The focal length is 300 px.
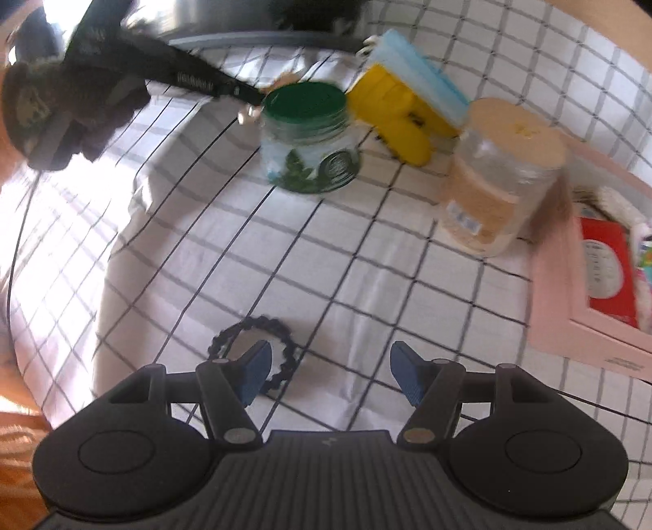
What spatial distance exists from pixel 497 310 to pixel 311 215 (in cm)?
16.2

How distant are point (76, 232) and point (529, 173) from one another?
438 mm

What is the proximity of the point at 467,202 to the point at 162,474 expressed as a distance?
0.680 ft

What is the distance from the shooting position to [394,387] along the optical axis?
0.615 ft

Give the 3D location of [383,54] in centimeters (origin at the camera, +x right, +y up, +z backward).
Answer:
(3.9, 18.1, -18.5)

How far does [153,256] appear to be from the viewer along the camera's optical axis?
0.784 feet

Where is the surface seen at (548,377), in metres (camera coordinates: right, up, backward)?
(0.159, -0.065, -0.181)

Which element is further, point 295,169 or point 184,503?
point 295,169

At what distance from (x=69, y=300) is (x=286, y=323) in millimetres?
246

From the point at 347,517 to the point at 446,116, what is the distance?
0.275 meters

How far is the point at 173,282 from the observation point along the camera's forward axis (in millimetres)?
229

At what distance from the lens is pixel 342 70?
11.27 inches

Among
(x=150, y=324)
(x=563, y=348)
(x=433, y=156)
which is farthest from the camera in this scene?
(x=433, y=156)

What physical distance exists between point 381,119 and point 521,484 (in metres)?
0.271

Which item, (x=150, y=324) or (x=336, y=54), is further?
(x=336, y=54)

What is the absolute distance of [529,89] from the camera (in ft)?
0.751

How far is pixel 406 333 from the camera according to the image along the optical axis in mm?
202

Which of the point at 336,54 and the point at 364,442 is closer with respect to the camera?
the point at 364,442

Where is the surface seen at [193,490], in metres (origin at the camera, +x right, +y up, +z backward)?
(-0.025, -0.036, -0.043)

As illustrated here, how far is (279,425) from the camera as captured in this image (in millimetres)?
183

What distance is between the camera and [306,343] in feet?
0.668

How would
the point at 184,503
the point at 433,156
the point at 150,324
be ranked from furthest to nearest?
1. the point at 433,156
2. the point at 150,324
3. the point at 184,503

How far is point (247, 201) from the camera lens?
25.6 centimetres
